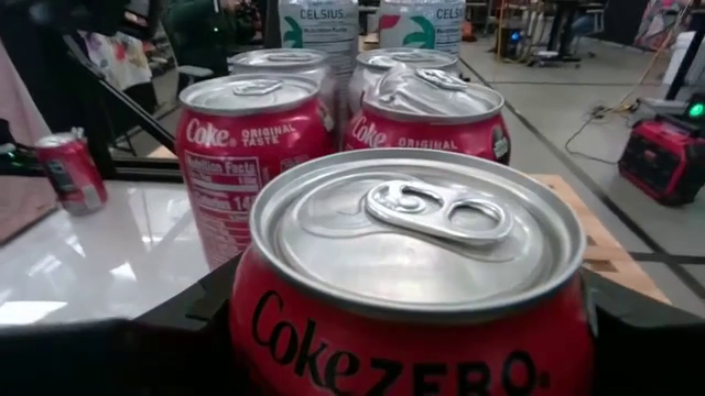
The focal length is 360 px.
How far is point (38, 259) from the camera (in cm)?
54.1
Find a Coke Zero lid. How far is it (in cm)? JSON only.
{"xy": [410, 231], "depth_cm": 7.0}
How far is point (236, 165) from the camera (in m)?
0.14
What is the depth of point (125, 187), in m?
0.75
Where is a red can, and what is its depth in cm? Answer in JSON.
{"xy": [408, 289], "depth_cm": 5.8}
